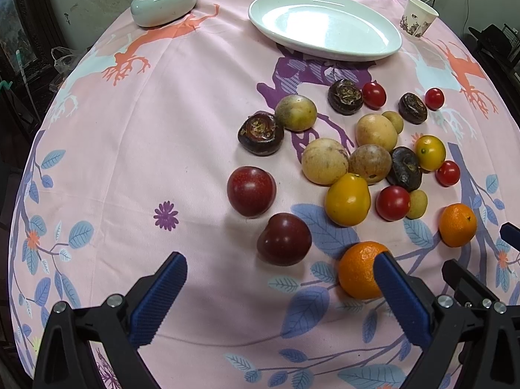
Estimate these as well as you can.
<question>If the yellow tomato at pixel (348, 202) were pushed directly toward the centre of the photo, which way would it move in the image, right or left?</question>
<answer>left</answer>
<question>Hooking the yellow tomato at pixel (348, 202) and towing it leftward across the picture would take it which way, away from the centre or toward the centre?</question>
<answer>toward the centre</answer>
